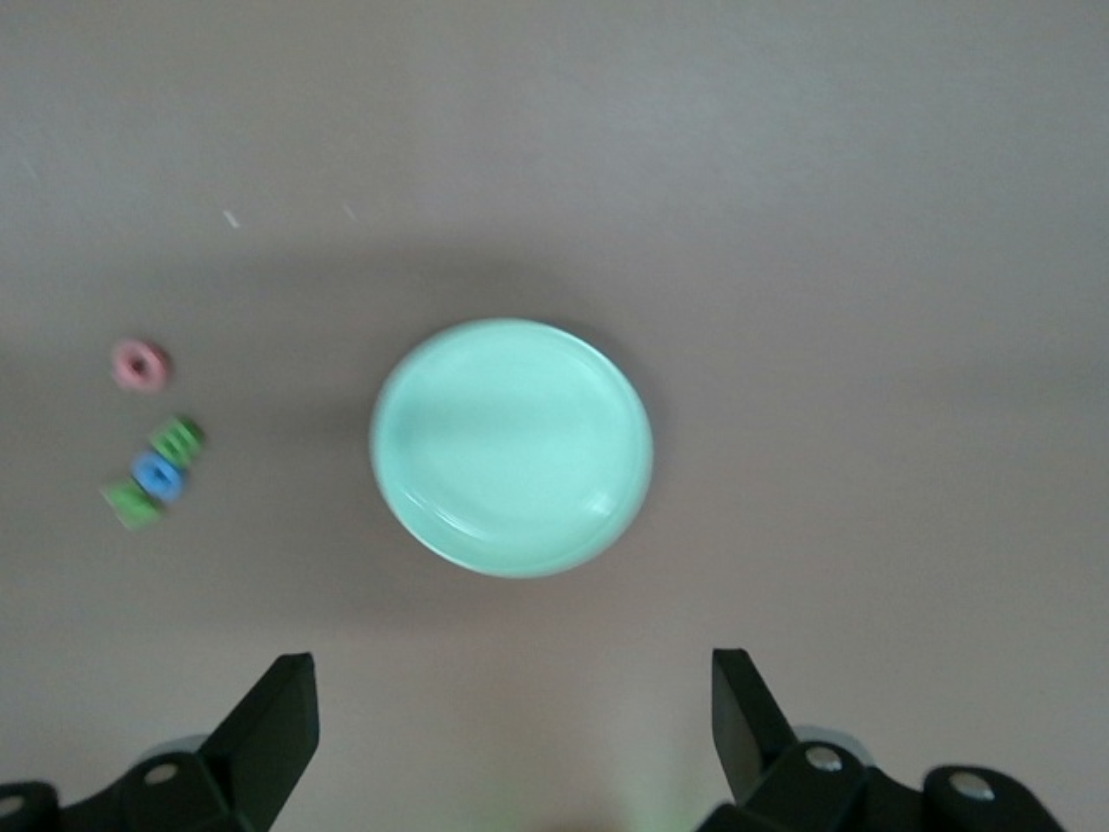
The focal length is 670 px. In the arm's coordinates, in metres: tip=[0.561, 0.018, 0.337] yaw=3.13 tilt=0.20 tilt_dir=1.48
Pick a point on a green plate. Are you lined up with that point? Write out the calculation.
Green plate: at (512, 446)
Going straight down, the gripper lands at: (545, 357)
Error right in the picture ≈ -0.026 m
Error up in the picture ≈ -0.068 m
Picture right, in the arm's axes = (cos(yaw), sin(yaw)) = (cos(3.13), sin(3.13)) = (-1.000, 0.012)
Picture up, in the arm's axes = (-sin(yaw), cos(yaw)) = (-0.012, -1.000)
Move = error right × picture right + error up × picture up = -0.026 × (-1.000, 0.012) + (-0.068) × (-0.012, -1.000) = (0.027, 0.068) m
Target = tip + move = (0.561, 0.018) + (0.027, 0.068) = (0.588, 0.086) m
Length of the move = √(0.027² + 0.068²) = 0.073 m
Lined up (within 0.02 m)? 0.073 ≥ 0.02, so no
